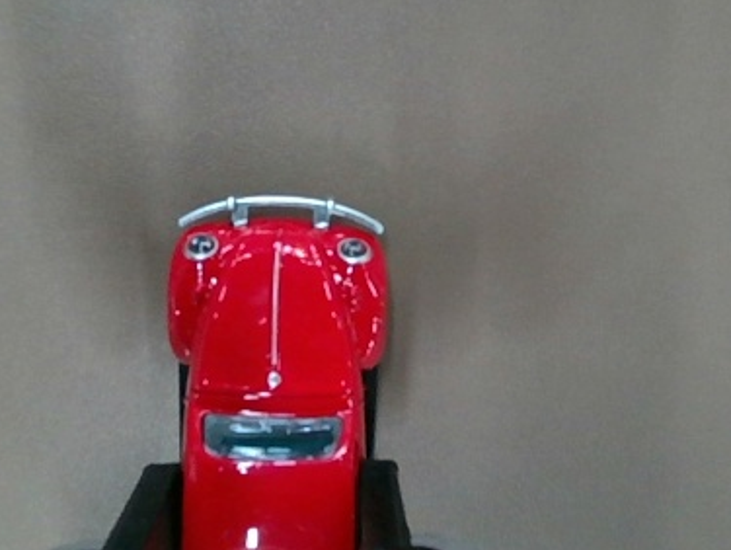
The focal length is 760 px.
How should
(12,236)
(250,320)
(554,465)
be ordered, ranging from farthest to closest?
(554,465) → (12,236) → (250,320)

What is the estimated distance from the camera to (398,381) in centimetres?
17.1

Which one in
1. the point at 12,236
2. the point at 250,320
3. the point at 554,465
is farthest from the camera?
the point at 554,465

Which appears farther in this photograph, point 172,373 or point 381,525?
point 172,373

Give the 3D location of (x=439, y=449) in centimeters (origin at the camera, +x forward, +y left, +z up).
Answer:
(17.6, -1.6, -3.9)

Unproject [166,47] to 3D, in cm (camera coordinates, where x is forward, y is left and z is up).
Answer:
(14.9, 4.1, 4.6)

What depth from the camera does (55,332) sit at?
0.162 m

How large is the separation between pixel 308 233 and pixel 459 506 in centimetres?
8.1

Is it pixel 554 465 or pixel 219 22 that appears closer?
pixel 219 22

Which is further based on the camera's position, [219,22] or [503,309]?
[503,309]

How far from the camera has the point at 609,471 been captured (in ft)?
0.596

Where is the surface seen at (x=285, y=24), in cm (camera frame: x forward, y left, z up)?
(15.0, 1.6, 5.1)

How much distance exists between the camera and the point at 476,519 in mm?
182

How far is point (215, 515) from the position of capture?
134 mm

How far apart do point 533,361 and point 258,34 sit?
0.093 meters

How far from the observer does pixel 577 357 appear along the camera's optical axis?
17.4cm

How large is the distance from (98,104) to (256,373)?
6.6cm

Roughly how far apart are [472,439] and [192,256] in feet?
0.261

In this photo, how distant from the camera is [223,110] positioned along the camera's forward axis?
0.153 meters

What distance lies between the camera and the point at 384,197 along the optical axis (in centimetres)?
16.1

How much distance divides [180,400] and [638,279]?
103 millimetres

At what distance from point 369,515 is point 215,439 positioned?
3.1 centimetres

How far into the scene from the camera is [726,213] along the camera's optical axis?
0.168 metres
